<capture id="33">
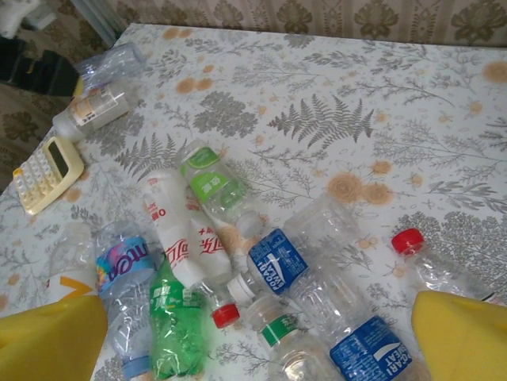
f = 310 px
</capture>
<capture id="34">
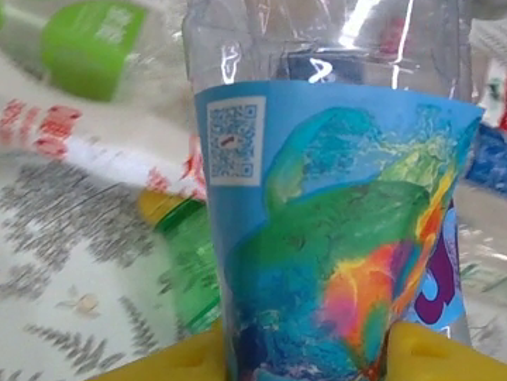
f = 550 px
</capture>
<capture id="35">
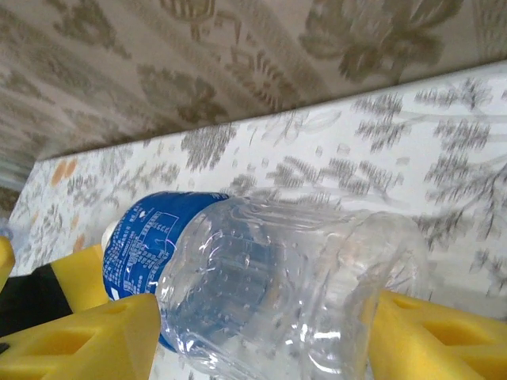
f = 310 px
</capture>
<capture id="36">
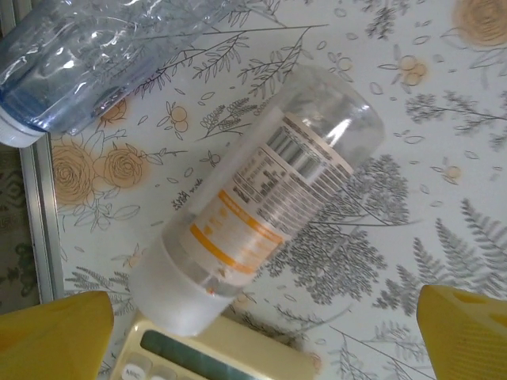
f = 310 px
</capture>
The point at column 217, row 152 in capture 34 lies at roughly 77 mm from the camera.
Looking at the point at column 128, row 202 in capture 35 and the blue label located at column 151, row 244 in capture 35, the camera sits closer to the blue label located at column 151, row 244 in capture 35.
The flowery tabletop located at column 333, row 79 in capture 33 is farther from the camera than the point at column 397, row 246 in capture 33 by 163 mm.
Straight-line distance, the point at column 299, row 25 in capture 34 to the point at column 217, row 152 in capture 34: 21 mm.
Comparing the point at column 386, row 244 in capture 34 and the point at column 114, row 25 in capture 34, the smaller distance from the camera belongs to the point at column 386, row 244 in capture 34.
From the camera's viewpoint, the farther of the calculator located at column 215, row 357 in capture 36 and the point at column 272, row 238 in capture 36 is the calculator located at column 215, row 357 in capture 36.
